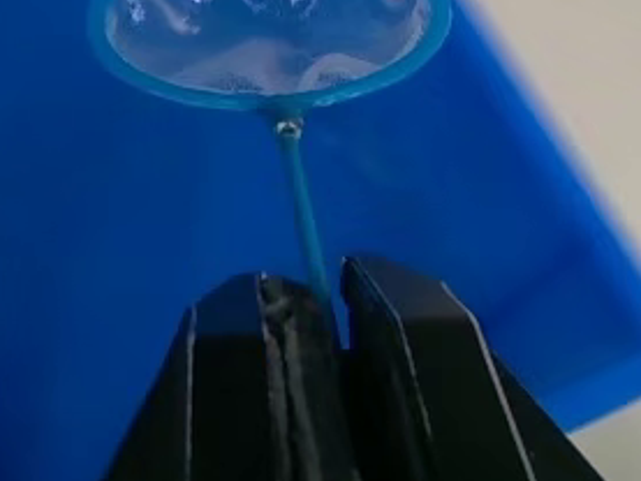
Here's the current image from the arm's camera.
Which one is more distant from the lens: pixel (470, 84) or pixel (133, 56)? pixel (470, 84)
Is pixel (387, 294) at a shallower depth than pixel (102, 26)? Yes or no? yes
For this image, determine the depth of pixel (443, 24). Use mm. roughly 190 mm
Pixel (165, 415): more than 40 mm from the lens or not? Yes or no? yes
